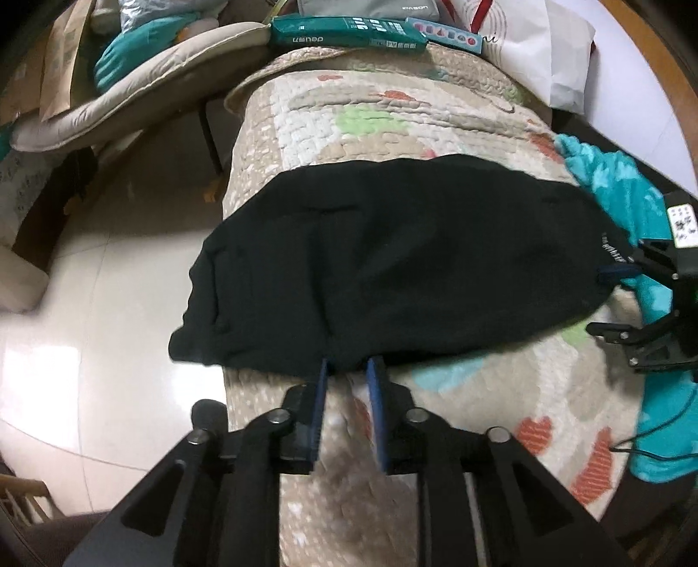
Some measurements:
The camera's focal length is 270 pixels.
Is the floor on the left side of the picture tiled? Yes, the floor on the left is covered in pale, shiny tiles.
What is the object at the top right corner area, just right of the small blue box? a white bag
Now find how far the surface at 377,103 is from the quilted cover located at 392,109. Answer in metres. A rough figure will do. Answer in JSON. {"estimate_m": 0.02}
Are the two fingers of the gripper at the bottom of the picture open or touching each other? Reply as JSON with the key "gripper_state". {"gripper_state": "open"}
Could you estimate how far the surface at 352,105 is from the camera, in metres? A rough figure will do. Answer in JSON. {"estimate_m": 0.29}
